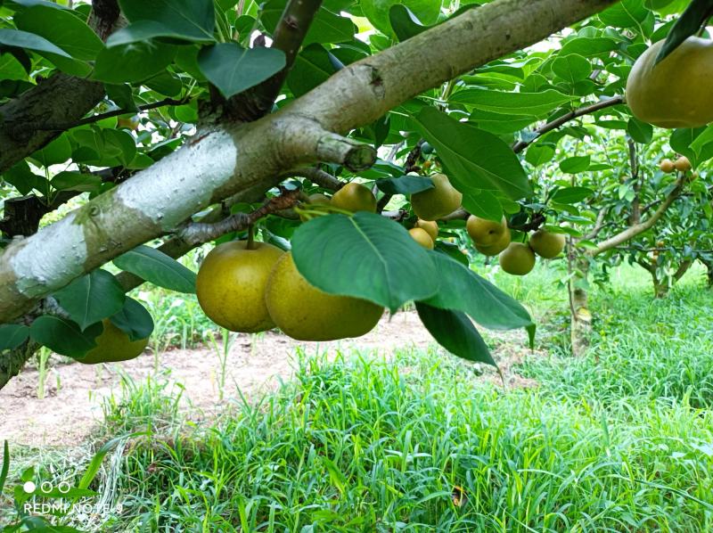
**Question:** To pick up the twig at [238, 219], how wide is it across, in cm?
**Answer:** 1.4 centimeters.

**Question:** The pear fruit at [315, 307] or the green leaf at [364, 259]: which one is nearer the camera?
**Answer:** The green leaf.

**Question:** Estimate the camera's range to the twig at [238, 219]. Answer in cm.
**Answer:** 68.7 centimeters.

